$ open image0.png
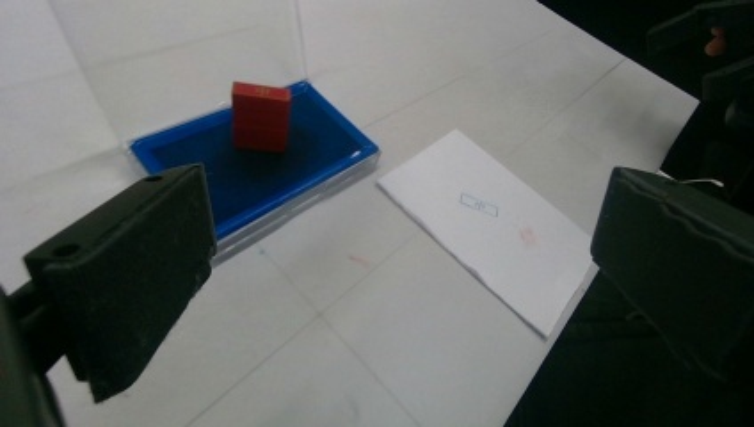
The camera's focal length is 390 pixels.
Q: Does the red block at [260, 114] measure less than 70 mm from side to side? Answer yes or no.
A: yes
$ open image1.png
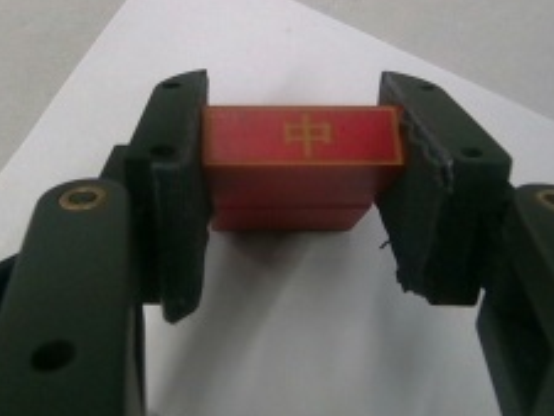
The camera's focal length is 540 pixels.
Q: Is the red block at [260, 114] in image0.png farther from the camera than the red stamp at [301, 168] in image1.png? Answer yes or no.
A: yes
